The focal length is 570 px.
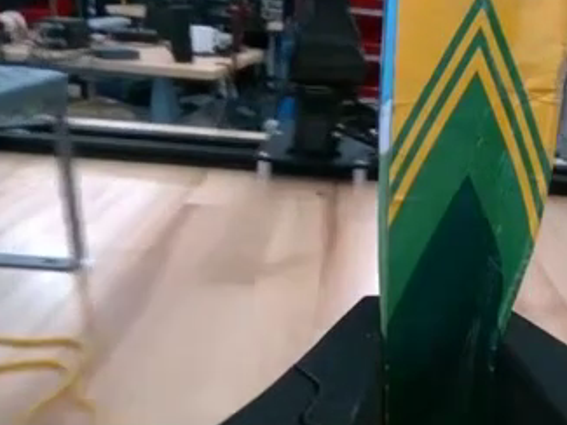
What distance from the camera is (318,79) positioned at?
604 mm

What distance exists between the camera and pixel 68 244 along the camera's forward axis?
0.468 metres

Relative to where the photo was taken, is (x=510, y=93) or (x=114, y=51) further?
(x=114, y=51)

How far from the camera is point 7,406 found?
0.968ft

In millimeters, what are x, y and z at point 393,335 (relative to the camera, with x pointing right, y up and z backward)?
(16, -18, -82)

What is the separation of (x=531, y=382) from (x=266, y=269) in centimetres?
37.2

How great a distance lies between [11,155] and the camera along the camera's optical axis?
68.8cm

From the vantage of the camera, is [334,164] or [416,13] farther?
[334,164]

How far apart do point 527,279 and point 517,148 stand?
395 millimetres

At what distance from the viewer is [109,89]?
2.416m

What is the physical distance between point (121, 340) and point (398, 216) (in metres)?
0.302

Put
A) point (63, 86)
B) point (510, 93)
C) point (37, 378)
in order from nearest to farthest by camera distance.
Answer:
point (510, 93) → point (37, 378) → point (63, 86)

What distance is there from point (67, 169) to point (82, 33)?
6.210 feet

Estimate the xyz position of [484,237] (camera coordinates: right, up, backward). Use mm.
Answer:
(28, -4, -76)

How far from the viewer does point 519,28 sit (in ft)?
0.230

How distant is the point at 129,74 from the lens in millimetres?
1853

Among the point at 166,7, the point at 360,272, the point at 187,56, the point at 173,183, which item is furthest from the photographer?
the point at 166,7

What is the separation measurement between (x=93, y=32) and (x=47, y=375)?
7.378 feet

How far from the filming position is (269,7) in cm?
378.2

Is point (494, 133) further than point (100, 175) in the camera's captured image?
No

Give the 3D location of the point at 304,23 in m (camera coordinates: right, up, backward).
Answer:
(0.023, 0.193, -0.587)

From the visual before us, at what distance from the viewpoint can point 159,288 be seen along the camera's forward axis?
0.408m

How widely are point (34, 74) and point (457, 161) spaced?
351 millimetres
